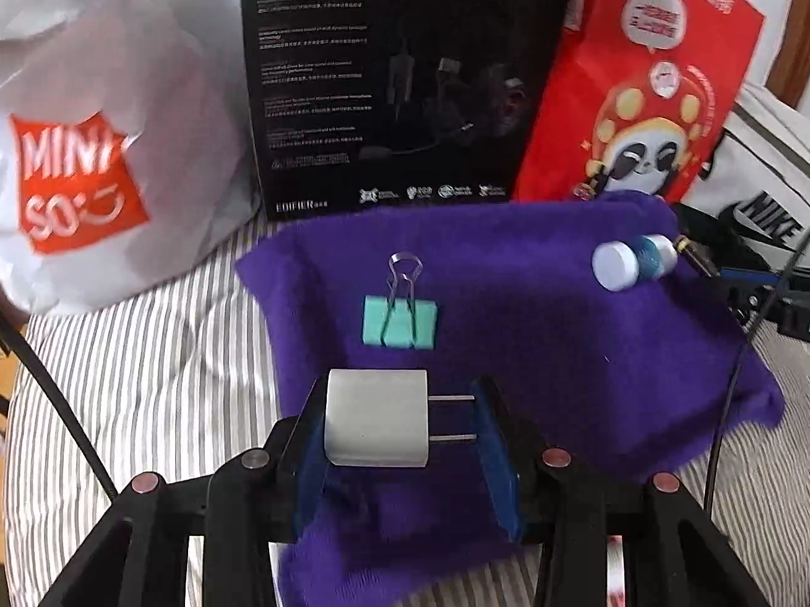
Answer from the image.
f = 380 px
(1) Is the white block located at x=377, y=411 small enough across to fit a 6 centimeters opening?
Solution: yep
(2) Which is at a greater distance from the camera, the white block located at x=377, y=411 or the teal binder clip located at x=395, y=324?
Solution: teal binder clip
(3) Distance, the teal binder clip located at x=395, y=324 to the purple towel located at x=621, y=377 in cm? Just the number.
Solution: 15.6
